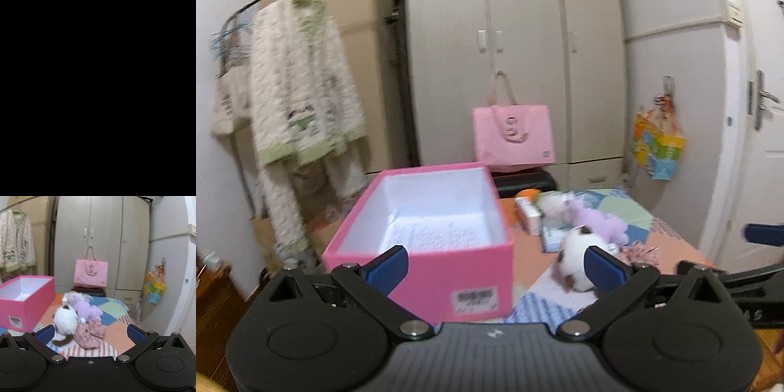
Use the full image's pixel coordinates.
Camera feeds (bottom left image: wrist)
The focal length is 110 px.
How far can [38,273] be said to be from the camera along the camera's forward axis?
4.080ft

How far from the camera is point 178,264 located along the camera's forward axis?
0.685 metres

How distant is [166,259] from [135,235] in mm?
456

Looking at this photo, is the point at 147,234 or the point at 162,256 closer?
the point at 162,256

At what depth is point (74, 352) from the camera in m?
0.251

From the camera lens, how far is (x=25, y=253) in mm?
976

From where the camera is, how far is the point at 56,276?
1169mm

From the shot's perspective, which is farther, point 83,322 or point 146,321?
point 146,321

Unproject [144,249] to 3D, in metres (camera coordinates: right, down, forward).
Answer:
(0.547, -0.519, 1.165)

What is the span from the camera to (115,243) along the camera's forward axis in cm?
111.4

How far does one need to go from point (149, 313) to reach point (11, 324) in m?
1.194

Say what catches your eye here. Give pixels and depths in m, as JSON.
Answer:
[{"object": "pink floral scrunchie", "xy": [92, 334], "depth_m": 0.288}, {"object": "cardigan", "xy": [10, 245], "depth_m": 0.730}, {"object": "white plush toy", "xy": [65, 319], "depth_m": 0.290}, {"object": "purple plush toy", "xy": [87, 309], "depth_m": 0.374}]

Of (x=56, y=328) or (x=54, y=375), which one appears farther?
(x=56, y=328)

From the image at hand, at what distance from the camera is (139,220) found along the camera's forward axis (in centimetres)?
103.4

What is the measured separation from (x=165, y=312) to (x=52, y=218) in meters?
1.661

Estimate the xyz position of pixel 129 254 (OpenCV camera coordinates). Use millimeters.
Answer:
(359, -447, 1171)

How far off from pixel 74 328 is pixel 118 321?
0.575 ft

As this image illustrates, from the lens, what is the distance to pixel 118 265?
3.948 feet
